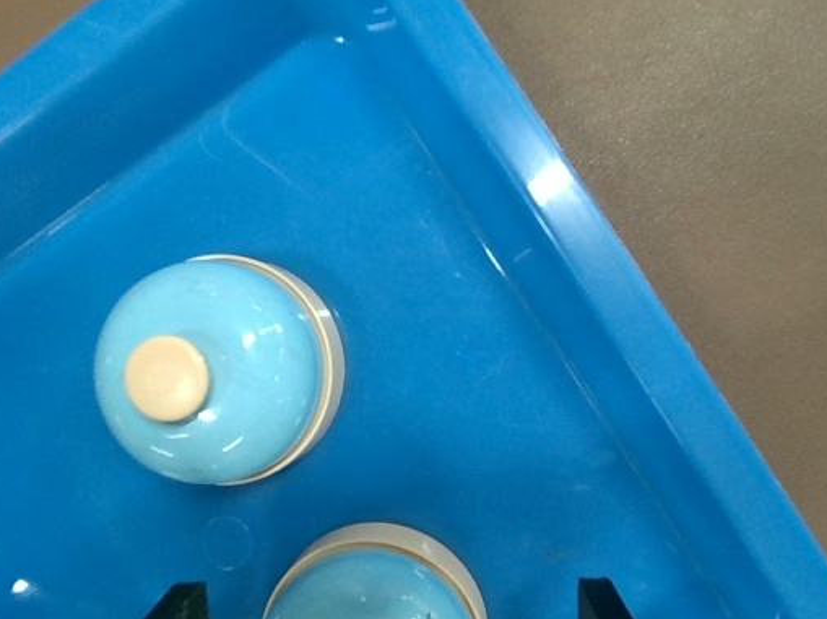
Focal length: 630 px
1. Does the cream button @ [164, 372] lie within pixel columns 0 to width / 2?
yes
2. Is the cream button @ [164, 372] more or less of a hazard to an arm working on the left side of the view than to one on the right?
more
